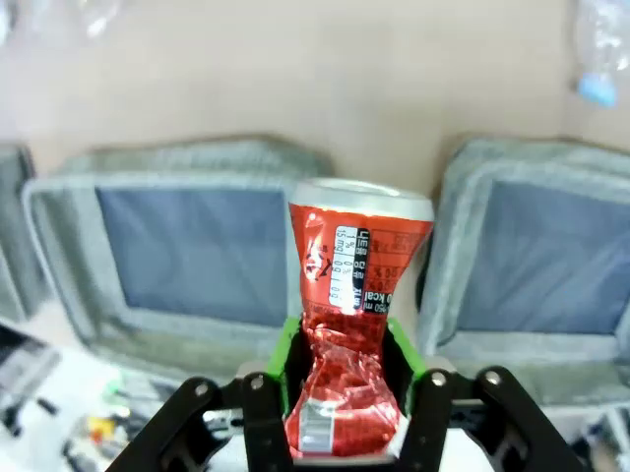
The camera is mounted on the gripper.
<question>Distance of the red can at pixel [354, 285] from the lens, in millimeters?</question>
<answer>about 114 mm</answer>
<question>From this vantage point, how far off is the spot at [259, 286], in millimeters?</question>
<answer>about 349 mm</answer>
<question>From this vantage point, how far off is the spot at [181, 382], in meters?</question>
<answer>about 0.336 m</answer>
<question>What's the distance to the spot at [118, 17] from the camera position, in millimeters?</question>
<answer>about 251 mm</answer>
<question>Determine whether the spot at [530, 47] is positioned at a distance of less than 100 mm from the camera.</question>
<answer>no</answer>
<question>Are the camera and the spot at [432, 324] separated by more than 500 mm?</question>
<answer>no</answer>
